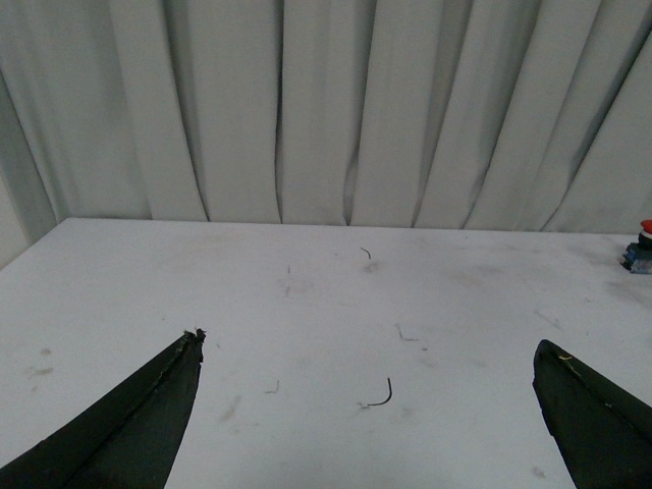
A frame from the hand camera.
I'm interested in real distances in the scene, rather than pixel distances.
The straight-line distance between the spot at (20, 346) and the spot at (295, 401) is 311mm.
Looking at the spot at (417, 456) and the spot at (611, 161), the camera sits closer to the spot at (417, 456).
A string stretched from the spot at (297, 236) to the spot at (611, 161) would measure 496mm.
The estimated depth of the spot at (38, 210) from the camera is 630mm.
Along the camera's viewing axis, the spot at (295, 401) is 389mm out.
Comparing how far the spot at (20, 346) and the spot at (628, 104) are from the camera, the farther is the spot at (628, 104).
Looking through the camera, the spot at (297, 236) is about 665mm away.
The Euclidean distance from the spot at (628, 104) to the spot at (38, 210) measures 883mm.
